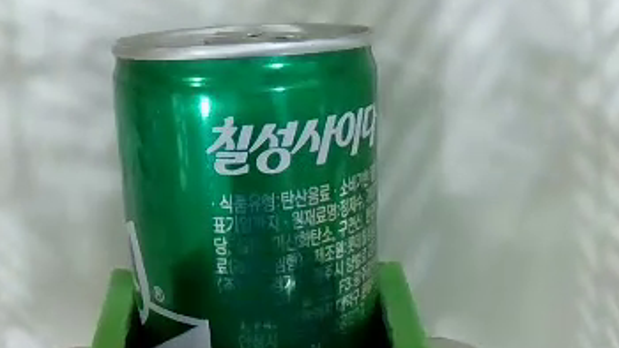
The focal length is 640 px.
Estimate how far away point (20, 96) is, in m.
0.155
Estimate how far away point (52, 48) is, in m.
0.153
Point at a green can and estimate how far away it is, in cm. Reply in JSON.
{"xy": [244, 121], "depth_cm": 10.3}
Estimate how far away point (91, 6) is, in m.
0.151
